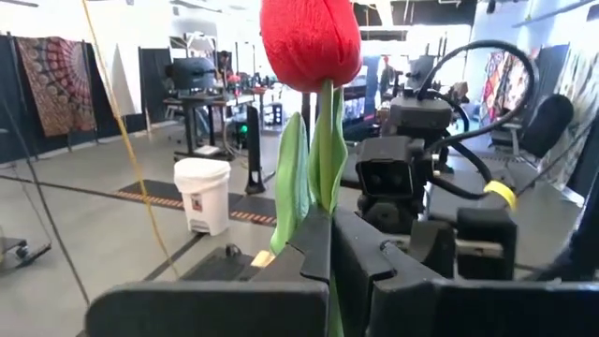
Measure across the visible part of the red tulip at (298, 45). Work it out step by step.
Actual size ≈ 3.2 cm
Endpoints: (264, 45), (359, 45)
Size in pixels = 359 − 264 = 95 px
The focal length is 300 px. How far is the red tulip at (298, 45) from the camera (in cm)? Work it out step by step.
Depth = focal length × actual size / size in pixels = 300 × 3.2 / 95 = 10.1 cm
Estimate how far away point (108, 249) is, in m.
2.396
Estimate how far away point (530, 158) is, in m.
3.882
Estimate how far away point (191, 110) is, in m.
4.286
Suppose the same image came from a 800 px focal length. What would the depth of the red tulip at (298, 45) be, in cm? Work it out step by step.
Depth = focal length × actual size / size in pixels = 800 × 3.2 / 95 = 26.9 cm
